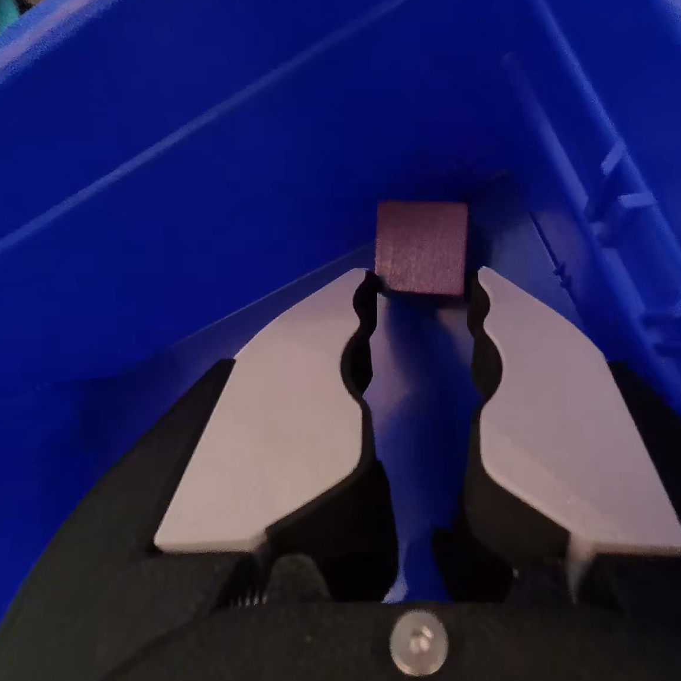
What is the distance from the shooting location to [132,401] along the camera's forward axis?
19.8 cm

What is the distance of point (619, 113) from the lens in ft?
0.182

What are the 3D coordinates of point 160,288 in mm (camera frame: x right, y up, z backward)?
(-46, 15, -139)

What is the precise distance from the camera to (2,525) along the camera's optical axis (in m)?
0.172

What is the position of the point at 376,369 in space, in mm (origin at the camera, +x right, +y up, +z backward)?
(14, -9, -158)

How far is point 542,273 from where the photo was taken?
0.135 m

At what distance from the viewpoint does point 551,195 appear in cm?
10.0

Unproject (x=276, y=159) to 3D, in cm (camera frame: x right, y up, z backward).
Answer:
(-1.2, 3.8, -10.0)

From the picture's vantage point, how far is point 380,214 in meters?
0.127

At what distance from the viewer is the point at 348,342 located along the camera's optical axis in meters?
0.098

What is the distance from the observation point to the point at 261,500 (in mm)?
71

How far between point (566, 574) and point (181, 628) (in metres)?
0.044

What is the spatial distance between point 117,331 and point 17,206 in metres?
0.068

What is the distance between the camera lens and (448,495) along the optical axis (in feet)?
0.481
